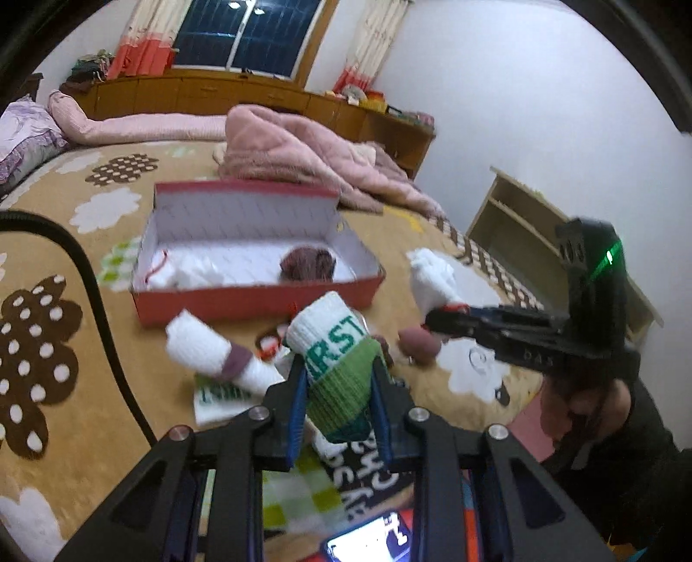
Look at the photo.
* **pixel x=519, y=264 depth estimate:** 1215mm.
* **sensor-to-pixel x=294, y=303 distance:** 278mm.
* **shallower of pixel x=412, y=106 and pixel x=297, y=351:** Pixel x=297, y=351.
